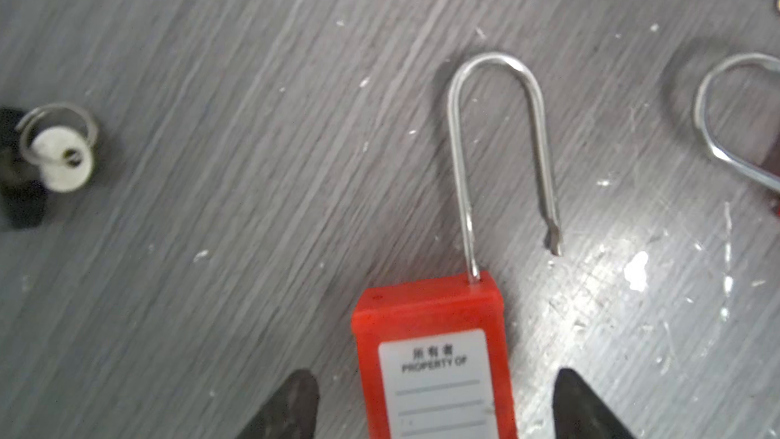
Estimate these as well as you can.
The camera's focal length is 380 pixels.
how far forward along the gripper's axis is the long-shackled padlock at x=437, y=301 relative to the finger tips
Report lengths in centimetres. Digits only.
1.2

